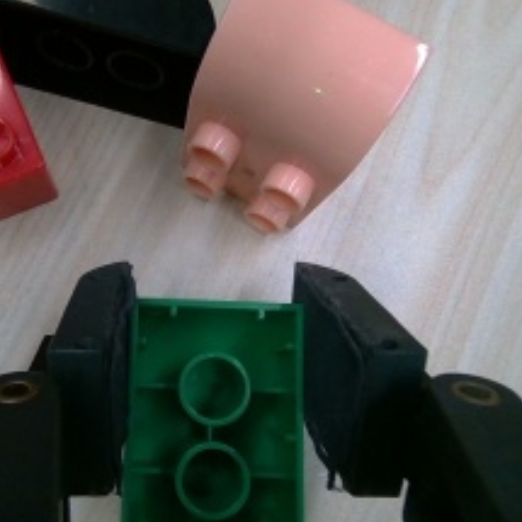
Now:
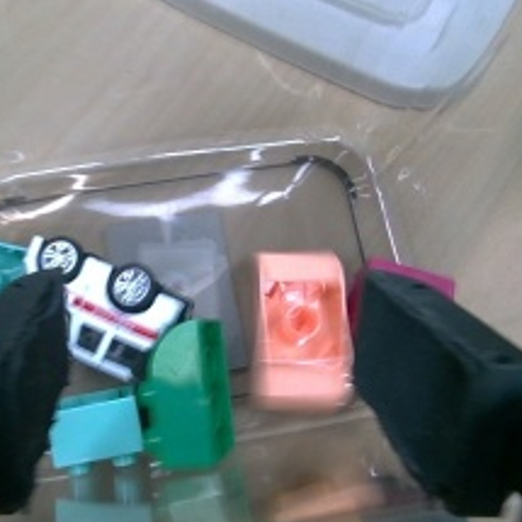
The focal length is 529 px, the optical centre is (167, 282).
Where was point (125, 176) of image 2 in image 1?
out of view
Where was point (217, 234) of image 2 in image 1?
out of view
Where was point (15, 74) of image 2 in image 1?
out of view
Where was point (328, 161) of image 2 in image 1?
out of view
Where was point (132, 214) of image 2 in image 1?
out of view
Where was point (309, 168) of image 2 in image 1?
out of view
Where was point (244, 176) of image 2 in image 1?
out of view
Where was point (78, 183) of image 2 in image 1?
out of view
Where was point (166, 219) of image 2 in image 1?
out of view
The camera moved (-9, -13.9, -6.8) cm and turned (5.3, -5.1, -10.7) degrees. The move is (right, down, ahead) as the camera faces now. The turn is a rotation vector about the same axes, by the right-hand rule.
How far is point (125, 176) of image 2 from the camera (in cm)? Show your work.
In image 1: out of view, so can't triangulate
Depth by eye ~ 24.2 cm
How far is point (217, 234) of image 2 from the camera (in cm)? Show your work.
In image 1: out of view, so can't triangulate
Depth by eye ~ 23.4 cm
